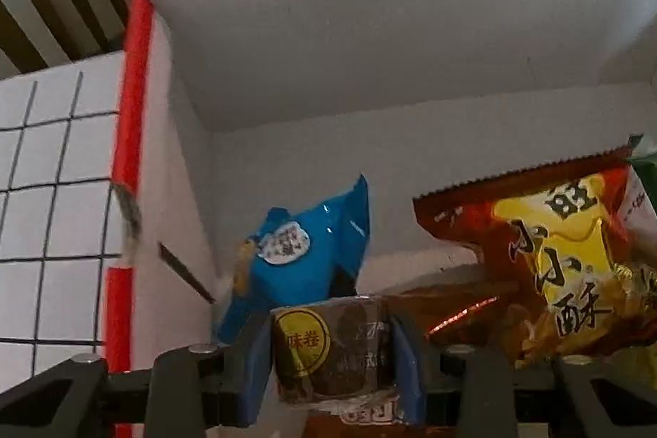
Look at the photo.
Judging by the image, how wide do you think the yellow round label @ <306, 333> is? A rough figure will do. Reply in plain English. The true width of the yellow round label @ <306, 333> is 1 cm.
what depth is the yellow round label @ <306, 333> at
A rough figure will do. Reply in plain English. Relative to the camera, the yellow round label @ <306, 333> sits at a depth of 14 cm.
